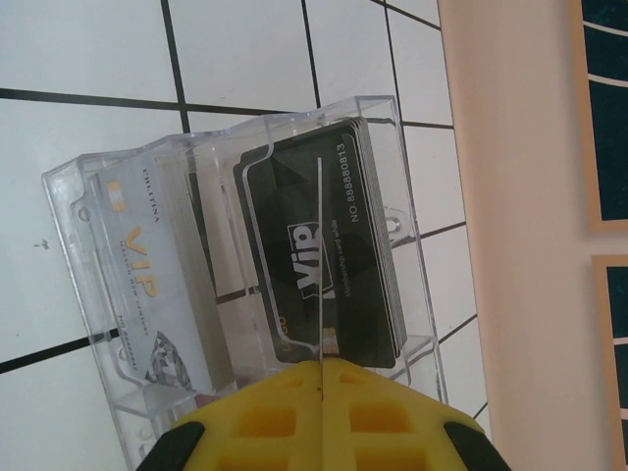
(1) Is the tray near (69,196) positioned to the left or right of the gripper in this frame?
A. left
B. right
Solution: A
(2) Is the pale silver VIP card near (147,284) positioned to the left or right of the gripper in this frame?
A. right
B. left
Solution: B
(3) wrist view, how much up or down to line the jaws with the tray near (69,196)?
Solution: 1.9 cm up
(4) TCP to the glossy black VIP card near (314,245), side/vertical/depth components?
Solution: 0.2 cm left; 0.8 cm up; 5.7 cm forward
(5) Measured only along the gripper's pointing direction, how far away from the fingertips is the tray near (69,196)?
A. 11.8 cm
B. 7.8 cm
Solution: B
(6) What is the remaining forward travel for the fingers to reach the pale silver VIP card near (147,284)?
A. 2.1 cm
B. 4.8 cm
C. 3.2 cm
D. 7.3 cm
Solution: B
